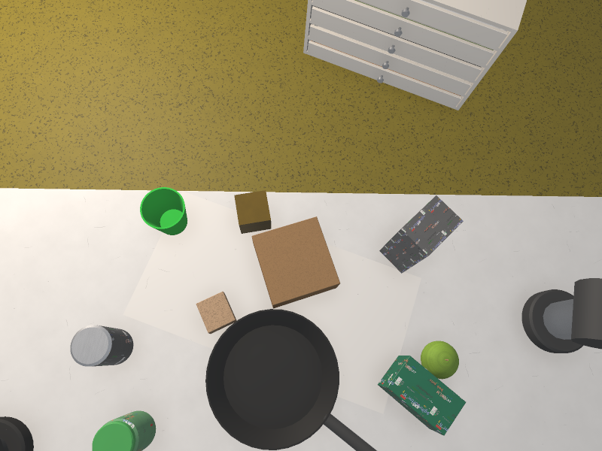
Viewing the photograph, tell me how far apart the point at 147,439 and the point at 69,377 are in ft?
0.659

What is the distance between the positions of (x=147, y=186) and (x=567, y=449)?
1505 millimetres

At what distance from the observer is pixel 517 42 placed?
1974mm

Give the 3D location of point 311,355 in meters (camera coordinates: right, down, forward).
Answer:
(0.021, 0.250, 0.837)

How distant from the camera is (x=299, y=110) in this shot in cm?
181.5

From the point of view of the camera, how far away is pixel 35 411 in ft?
2.587

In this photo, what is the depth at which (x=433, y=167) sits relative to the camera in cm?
177.3

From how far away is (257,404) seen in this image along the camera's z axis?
807mm

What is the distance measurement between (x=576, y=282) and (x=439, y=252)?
24.9 centimetres

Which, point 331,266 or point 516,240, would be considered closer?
point 331,266

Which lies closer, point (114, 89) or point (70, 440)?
point (70, 440)

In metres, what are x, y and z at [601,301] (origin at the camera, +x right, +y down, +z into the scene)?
(0.488, 0.124, 0.709)

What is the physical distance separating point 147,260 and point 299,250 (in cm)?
30.8

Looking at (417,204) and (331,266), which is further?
(417,204)

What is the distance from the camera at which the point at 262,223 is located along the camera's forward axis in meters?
0.862

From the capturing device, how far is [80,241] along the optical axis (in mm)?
881

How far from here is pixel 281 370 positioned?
2.710 ft
